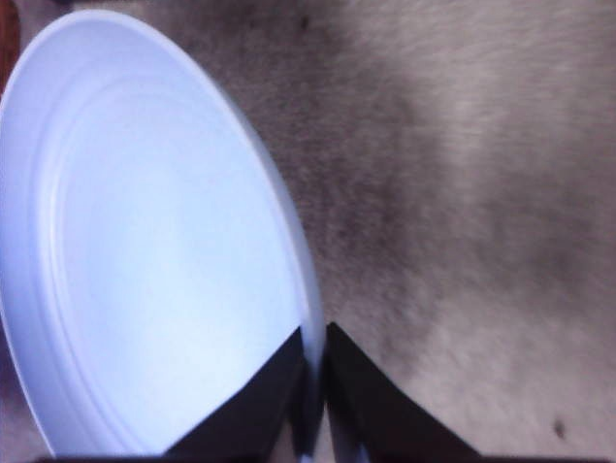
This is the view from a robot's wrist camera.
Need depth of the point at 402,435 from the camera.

The camera is 7.0 centimeters from the point at 402,435.

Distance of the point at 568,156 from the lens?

I'd say 12.9 centimeters.

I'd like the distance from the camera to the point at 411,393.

Close to 15.4 centimeters.

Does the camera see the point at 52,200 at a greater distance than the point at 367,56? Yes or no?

yes

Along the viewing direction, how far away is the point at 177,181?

It's roughly 15.9 centimeters from the lens.

